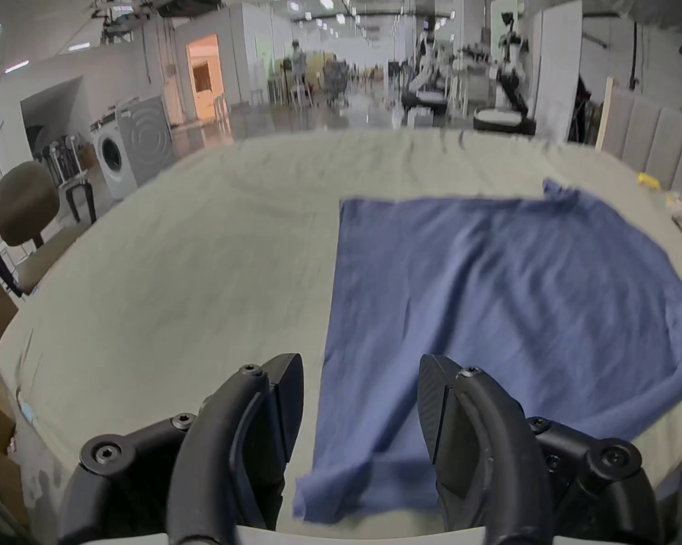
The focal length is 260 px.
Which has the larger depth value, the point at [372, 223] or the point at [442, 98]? I think the point at [442, 98].
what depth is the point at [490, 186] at About 48.7 centimetres from the camera.
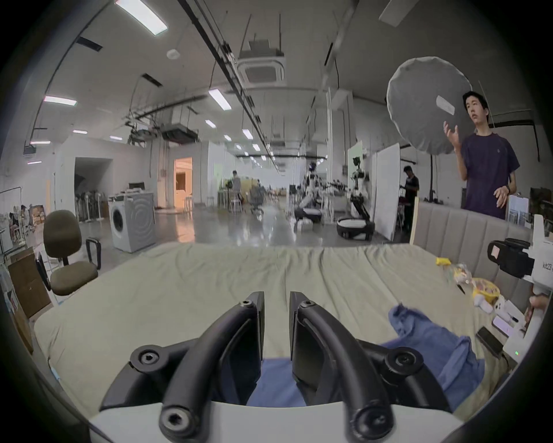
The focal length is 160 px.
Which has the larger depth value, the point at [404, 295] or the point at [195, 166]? I think the point at [195, 166].
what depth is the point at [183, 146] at About 628.0 centimetres from the camera.
